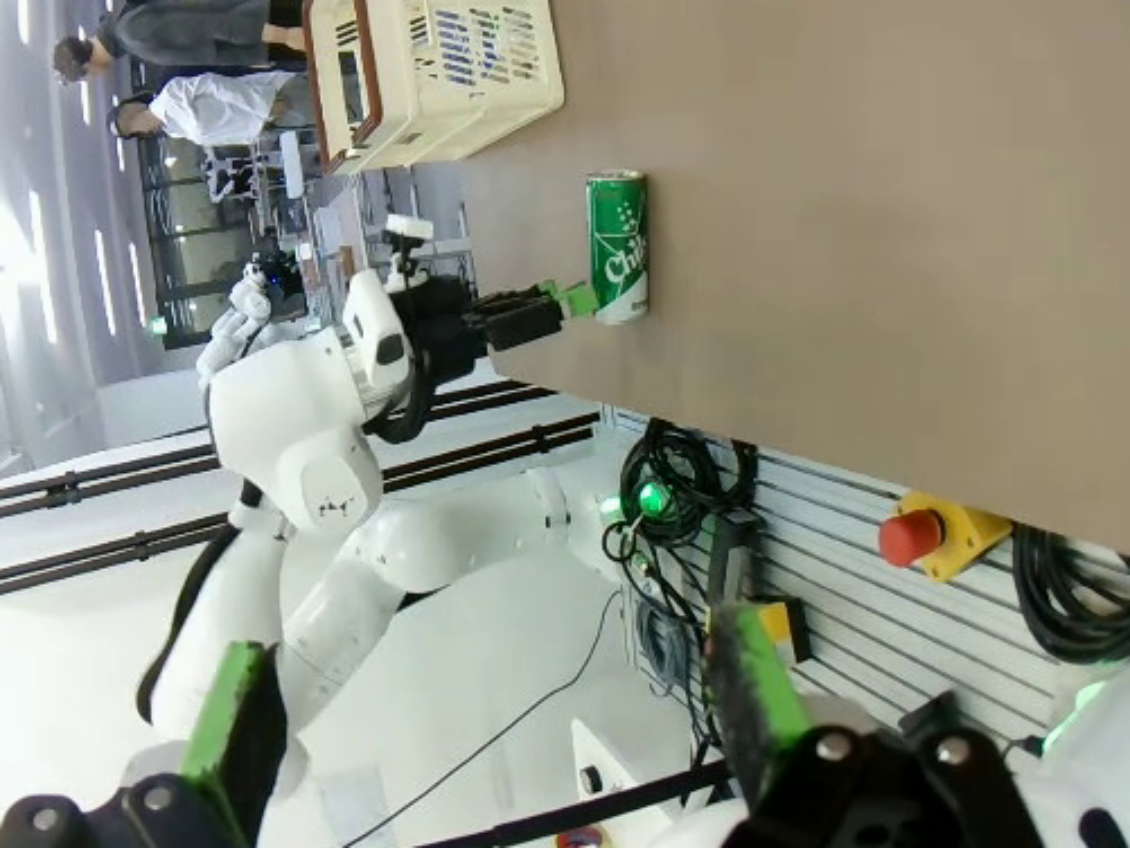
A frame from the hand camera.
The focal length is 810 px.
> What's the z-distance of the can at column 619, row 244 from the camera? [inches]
27.9 inches
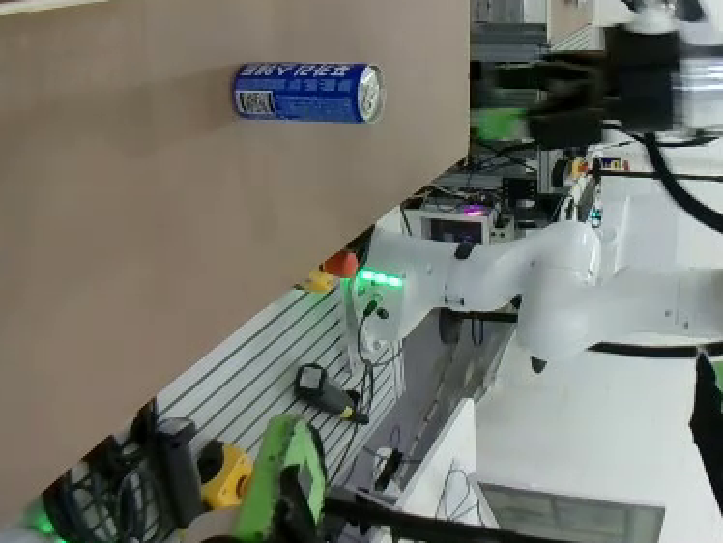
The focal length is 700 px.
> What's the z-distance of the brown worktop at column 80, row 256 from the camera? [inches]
17.6 inches
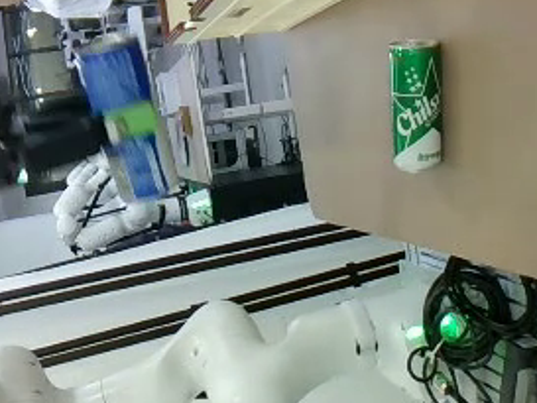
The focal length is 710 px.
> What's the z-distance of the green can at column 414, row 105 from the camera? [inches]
28.0 inches
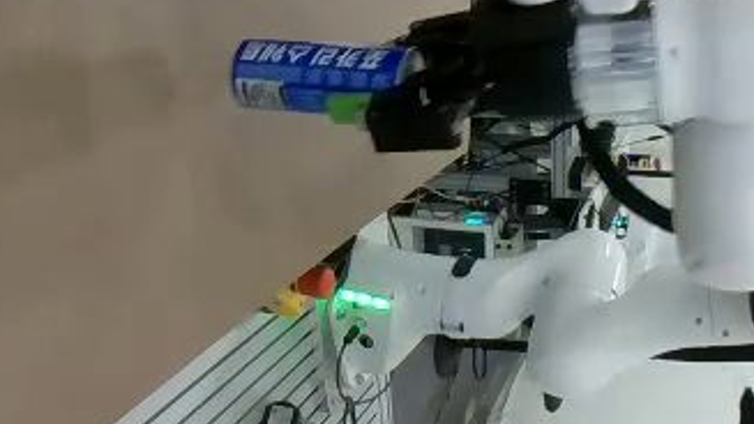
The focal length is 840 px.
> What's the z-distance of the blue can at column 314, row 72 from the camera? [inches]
22.0 inches
